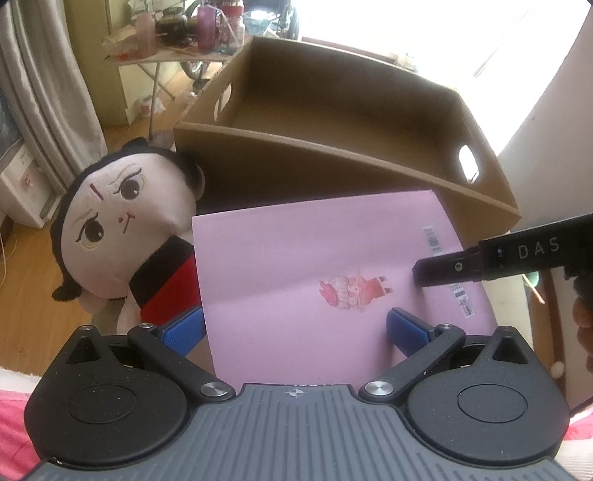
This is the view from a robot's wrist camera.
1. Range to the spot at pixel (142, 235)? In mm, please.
176
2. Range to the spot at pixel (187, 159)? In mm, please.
217
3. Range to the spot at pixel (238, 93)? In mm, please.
346
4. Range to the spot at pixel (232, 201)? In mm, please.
273
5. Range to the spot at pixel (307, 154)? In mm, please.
211
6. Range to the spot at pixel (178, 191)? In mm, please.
197
